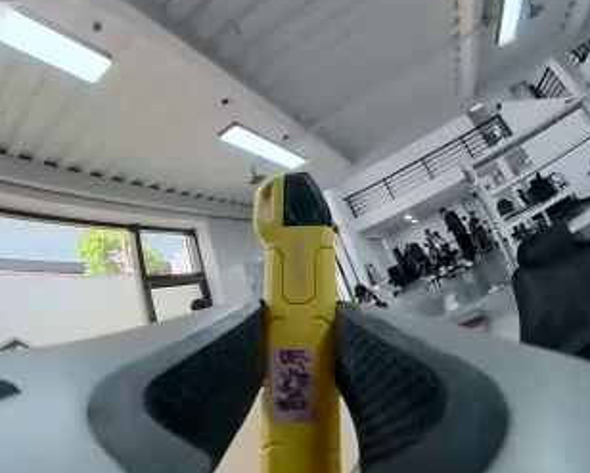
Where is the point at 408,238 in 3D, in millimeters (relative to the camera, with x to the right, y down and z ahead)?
(2532, 103, 6302)

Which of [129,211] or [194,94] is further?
[129,211]

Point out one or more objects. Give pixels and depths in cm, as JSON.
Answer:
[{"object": "yellow utility knife", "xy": [292, 393], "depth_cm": 11.3}]

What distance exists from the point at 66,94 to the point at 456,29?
3.577 m

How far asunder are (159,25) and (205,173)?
2292mm

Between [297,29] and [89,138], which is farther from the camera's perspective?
[89,138]

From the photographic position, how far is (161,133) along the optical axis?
8.010 feet

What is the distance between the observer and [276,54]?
6.477 ft

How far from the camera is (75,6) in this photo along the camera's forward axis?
42.00 inches

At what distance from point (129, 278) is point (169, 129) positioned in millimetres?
1846

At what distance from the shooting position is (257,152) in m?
2.604

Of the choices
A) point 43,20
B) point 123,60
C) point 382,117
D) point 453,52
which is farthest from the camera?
point 382,117

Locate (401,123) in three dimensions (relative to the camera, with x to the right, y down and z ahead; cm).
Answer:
(158.2, -161.3, 388.2)

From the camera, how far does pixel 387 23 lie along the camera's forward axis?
1960 millimetres

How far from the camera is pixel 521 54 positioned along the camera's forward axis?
115.12 inches

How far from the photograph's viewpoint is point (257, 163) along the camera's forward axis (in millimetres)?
3677

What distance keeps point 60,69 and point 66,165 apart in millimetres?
1248

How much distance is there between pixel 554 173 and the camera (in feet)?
19.012
